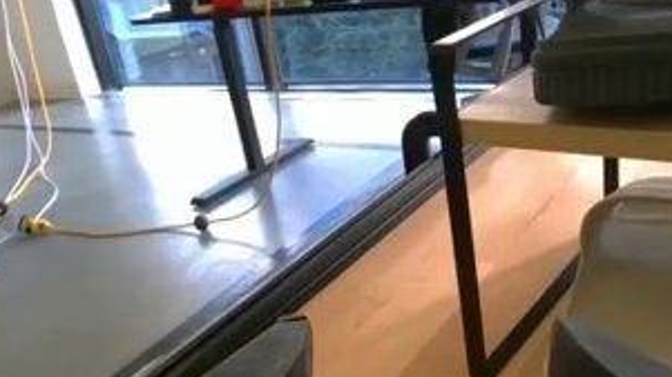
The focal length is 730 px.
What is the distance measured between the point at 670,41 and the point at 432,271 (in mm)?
263

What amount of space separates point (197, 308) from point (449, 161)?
7.054 feet

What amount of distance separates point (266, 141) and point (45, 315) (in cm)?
154.7

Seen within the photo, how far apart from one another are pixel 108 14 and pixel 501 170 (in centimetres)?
479.8

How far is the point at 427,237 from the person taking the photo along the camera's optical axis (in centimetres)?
53.6

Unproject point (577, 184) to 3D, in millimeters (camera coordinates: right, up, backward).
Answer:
(197, 3, -581)

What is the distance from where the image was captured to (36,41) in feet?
16.587

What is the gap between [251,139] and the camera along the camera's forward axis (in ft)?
11.420

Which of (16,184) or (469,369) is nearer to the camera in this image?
(469,369)

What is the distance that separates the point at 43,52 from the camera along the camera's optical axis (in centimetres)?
506.6

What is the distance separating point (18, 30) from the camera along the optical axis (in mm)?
5063

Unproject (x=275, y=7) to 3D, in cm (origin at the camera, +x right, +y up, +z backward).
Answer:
(-20.3, 61.9, -253.6)

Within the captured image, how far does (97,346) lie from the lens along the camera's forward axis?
2258 mm

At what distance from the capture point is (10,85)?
513.6cm

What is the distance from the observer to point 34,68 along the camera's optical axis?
5123 millimetres

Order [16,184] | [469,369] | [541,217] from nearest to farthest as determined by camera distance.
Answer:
[469,369], [541,217], [16,184]

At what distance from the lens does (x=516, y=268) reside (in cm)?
47.2

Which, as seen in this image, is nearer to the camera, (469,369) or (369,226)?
(469,369)

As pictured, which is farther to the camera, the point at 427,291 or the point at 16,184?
the point at 16,184

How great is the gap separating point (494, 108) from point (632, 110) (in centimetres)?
6.2

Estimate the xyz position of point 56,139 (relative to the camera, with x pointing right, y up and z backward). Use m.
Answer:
(-1.741, 0.301, -4.631)

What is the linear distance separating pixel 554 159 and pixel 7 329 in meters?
2.283

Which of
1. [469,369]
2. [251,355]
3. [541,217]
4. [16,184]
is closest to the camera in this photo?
[251,355]
